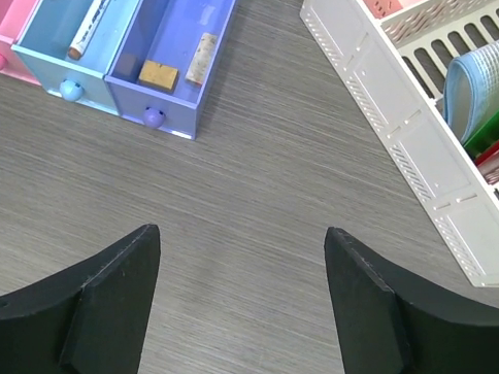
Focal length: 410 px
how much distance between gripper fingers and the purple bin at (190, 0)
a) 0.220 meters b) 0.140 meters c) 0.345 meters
c
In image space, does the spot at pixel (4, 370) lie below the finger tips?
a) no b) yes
b
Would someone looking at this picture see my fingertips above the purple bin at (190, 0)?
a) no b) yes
a
